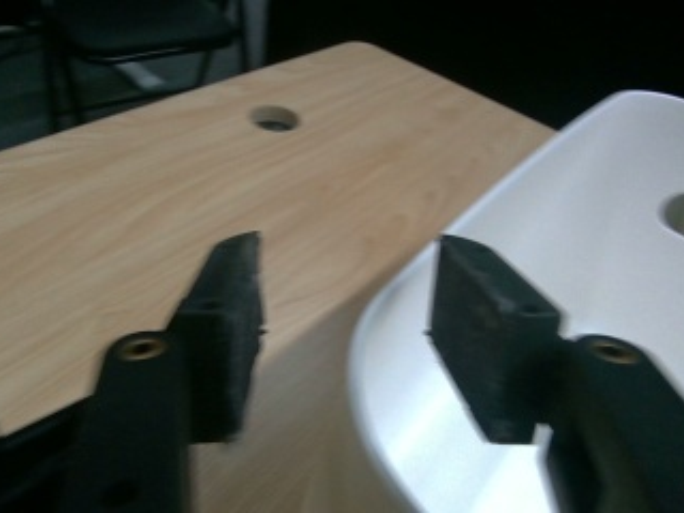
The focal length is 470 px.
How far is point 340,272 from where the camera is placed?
12.47 inches

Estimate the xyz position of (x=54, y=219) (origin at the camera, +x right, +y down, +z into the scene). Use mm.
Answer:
(-195, -25, 299)

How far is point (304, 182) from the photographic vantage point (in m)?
0.38

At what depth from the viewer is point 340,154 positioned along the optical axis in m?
0.42

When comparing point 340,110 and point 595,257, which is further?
point 340,110

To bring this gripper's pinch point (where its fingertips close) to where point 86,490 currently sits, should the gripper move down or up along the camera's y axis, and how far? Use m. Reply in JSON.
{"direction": "down", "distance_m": 0.016}

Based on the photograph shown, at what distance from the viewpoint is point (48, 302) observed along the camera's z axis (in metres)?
0.25

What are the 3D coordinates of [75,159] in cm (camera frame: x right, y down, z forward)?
(-20.8, -7.6, 34.6)

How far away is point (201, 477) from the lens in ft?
0.68

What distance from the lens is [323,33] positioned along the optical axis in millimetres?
1210

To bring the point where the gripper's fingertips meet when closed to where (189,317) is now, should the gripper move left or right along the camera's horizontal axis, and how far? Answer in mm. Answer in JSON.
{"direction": "left", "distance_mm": 25}

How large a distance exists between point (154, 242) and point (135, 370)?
26.0 centimetres

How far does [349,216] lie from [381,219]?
0.03 metres

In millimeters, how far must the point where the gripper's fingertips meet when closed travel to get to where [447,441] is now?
150

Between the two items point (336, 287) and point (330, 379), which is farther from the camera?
point (336, 287)

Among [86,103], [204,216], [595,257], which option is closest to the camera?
[595,257]

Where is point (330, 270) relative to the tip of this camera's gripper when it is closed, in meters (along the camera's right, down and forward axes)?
(-0.009, 0.002, 0.203)

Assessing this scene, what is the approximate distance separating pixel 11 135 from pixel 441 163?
1.36 metres

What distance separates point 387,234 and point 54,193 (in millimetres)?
245

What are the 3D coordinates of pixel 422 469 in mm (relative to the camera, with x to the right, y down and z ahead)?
(37, 99, 218)

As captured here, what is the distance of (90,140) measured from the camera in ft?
1.21

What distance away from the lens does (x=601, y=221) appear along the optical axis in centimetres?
26.7

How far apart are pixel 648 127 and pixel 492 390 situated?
0.22 metres

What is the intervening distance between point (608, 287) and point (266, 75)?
0.39 m

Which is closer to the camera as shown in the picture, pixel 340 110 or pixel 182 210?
pixel 182 210

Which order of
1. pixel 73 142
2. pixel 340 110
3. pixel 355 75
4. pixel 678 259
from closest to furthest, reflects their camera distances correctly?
pixel 678 259 < pixel 73 142 < pixel 340 110 < pixel 355 75

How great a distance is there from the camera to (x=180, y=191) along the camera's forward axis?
1.126 feet
